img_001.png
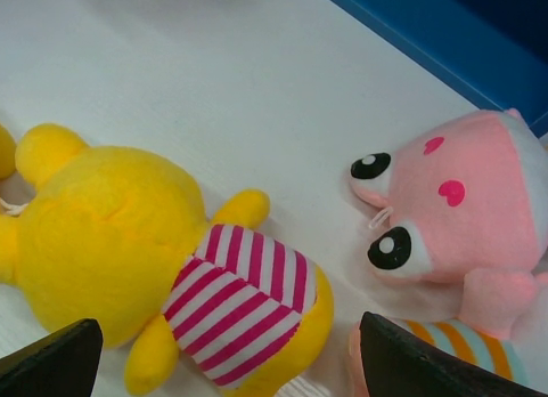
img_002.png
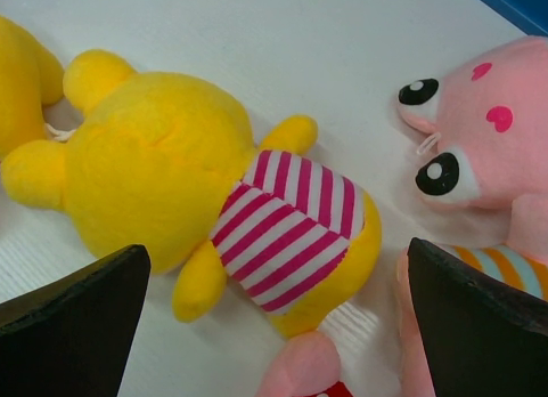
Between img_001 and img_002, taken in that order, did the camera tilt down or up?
down
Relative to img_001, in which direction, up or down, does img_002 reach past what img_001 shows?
down
